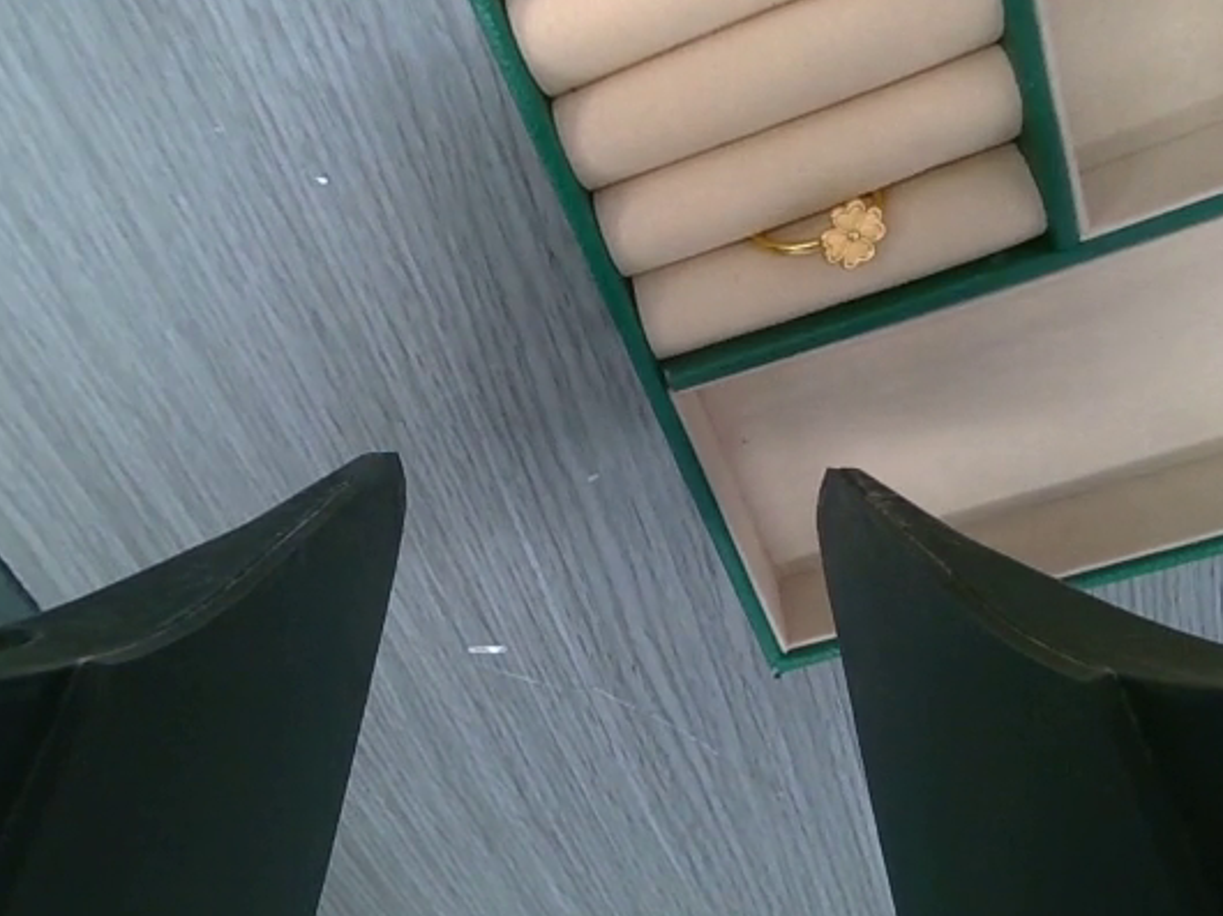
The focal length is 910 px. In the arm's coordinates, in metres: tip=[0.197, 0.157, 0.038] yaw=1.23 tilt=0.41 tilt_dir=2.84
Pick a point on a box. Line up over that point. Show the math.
Box: pixel (1118, 398)
Spot straight below the gripper: (610, 402)
Offset right in the image ≈ 0.096 m
Offset up in the image ≈ 0.004 m
Image right, in the arm's axes = (cos(yaw), sin(yaw)) = (cos(1.23), sin(1.23)) = (0.334, 0.942)
Image up, in the arm's axes = (-sin(yaw), cos(yaw)) = (-0.942, 0.334)
Move = offset right × image right + offset up × image up = 0.096 × (0.334, 0.942) + 0.004 × (-0.942, 0.334) = (0.028, 0.092) m
Goal = tip + move = (0.197, 0.157) + (0.028, 0.092) = (0.225, 0.249) m
Length of the move = √(0.028² + 0.092²) = 0.096 m
Already lined up (within 0.02 m)? 0.096 ≥ 0.02, so no
